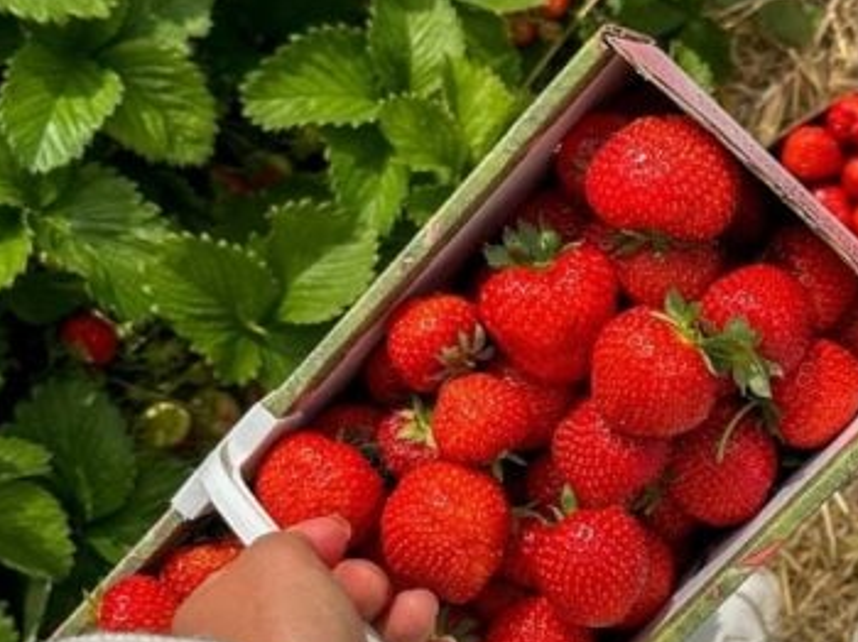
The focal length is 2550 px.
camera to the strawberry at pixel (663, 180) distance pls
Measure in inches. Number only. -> 35.0
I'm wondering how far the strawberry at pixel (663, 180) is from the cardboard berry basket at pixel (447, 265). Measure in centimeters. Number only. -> 10.1
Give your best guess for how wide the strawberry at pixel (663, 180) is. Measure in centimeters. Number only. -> 4.1
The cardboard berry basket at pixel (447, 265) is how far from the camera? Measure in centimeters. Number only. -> 94.4
